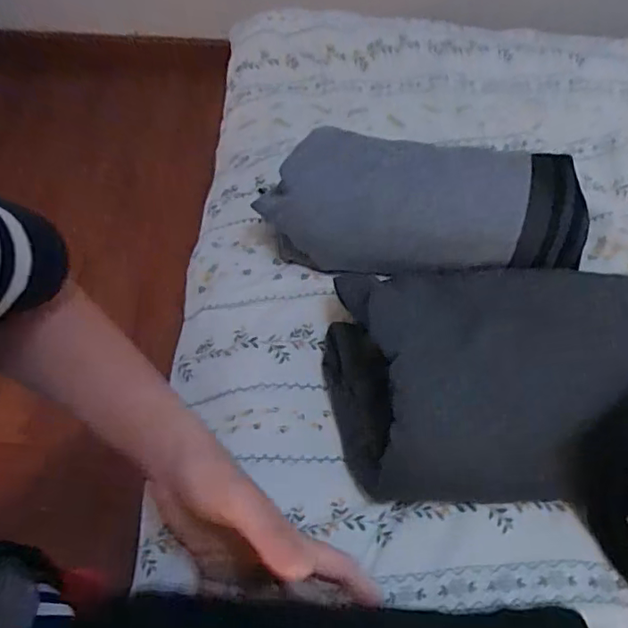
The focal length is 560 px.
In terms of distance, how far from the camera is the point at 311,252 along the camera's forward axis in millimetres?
517

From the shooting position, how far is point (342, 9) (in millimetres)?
697

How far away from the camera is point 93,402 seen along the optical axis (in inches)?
13.58

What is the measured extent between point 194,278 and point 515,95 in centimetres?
44.2

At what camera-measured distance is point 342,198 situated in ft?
1.596

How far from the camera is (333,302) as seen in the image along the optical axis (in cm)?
49.7

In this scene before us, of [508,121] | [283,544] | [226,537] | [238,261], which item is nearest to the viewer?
[283,544]

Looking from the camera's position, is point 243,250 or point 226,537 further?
point 243,250

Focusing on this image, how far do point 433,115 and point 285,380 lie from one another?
0.383 metres

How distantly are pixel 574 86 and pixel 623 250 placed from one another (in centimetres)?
25.3

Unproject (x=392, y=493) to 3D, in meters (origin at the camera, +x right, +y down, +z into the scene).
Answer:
(0.057, 0.130, 0.401)

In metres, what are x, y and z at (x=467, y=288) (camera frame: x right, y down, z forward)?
(0.126, -0.021, 0.454)

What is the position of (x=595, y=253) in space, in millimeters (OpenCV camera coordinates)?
(276, -59, 545)

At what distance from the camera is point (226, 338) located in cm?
49.3

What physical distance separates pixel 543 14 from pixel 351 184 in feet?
1.536

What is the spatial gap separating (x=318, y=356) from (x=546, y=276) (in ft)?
0.670

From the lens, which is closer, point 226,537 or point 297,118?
point 226,537

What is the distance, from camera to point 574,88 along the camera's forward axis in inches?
26.35

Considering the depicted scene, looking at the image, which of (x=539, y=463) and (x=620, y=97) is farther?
(x=620, y=97)

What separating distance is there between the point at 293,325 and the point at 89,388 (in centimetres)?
19.1

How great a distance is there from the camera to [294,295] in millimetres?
505

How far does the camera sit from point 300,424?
436mm

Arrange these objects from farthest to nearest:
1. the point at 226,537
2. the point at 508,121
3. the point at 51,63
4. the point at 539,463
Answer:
the point at 51,63, the point at 508,121, the point at 539,463, the point at 226,537
